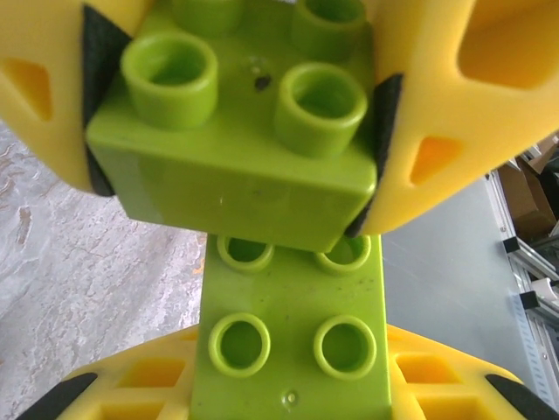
Operator: the depth at the lime-green brick located at (x=237, y=179)? [millimetres]
Robot: The lime-green brick located at (x=237, y=179) lies at roughly 37 mm from the camera.
Operator: the depth at pixel (x=82, y=267)? [millimetres]
Robot: Pixel (x=82, y=267) lies at roughly 216 mm from the camera.
Operator: the depth at pixel (x=498, y=206)? [millimetres]
Robot: Pixel (x=498, y=206) lies at roughly 786 mm from the camera.
Operator: the depth at pixel (x=403, y=271)? [millimetres]
Robot: Pixel (x=403, y=271) lies at roughly 432 mm from the camera.
Operator: the depth at pixel (x=53, y=373)? [millimetres]
Robot: Pixel (x=53, y=373) lies at roughly 185 mm from the camera.
